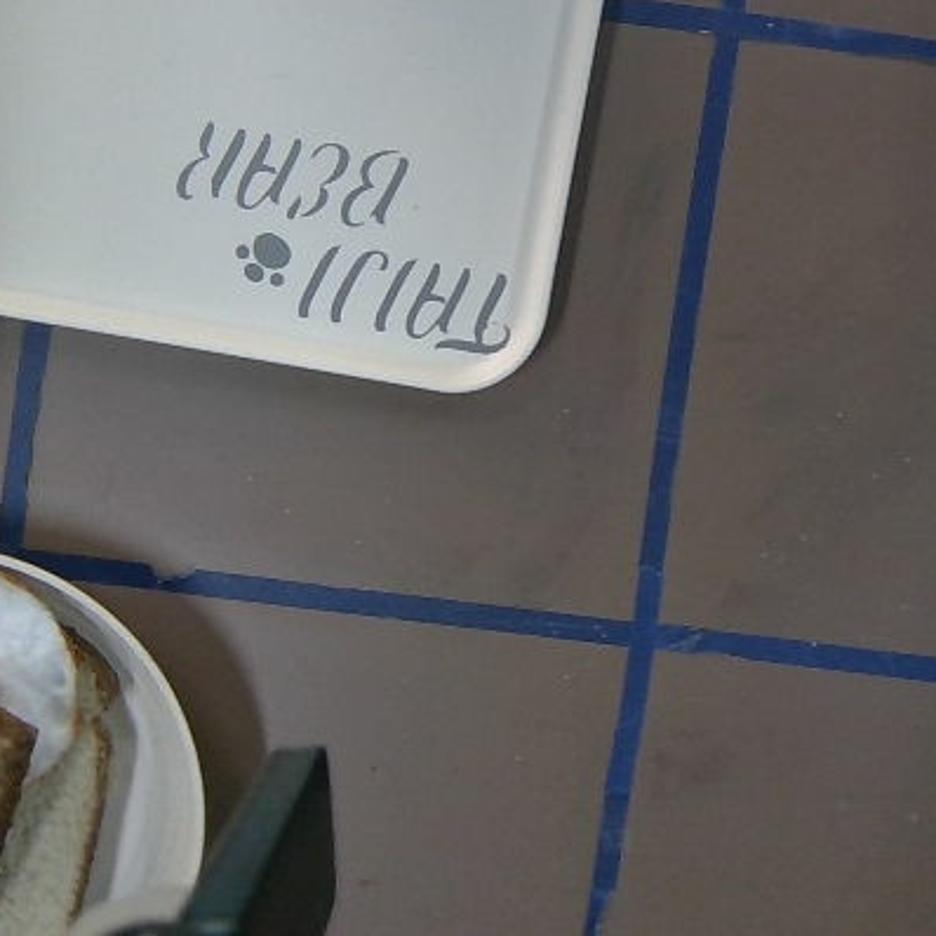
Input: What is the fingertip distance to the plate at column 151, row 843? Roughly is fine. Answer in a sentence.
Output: The plate at column 151, row 843 is located 33 centimeters from the end effector's fingertips.
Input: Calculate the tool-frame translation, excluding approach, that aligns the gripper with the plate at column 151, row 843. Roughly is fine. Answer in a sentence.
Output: The alignment correction needed for the plate at column 151, row 843 in gripper coordinates is 17 centimeters left and 15 centimeters down.
